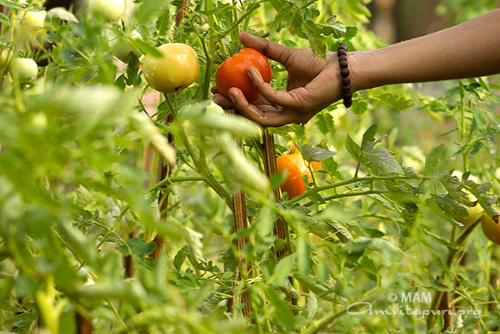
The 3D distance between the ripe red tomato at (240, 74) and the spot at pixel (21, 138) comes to 419 millimetres.
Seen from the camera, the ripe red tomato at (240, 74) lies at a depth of 942 millimetres.
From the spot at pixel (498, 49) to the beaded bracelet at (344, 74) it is 204 millimetres.
